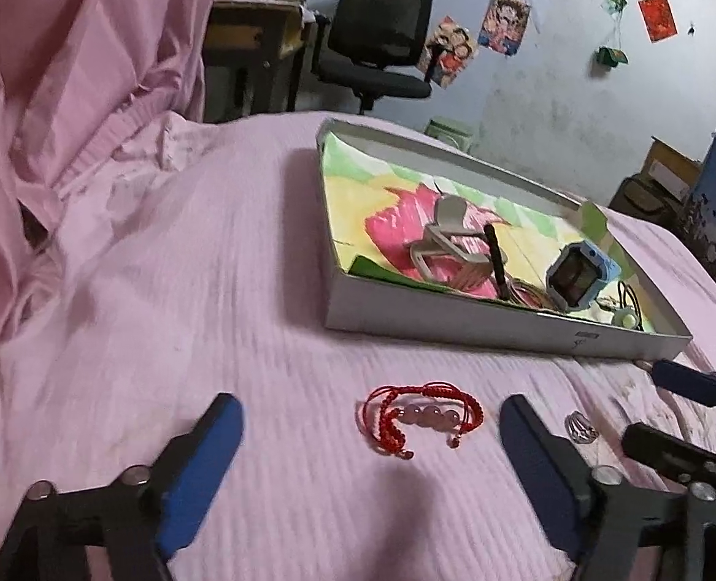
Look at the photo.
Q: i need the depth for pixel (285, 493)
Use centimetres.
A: ~11 cm
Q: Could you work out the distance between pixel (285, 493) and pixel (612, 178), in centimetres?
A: ~294 cm
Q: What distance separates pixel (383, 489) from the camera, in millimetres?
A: ~116 mm
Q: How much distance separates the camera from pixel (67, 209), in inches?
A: ~15 in
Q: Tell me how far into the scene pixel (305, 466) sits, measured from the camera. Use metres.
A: ~0.12 m
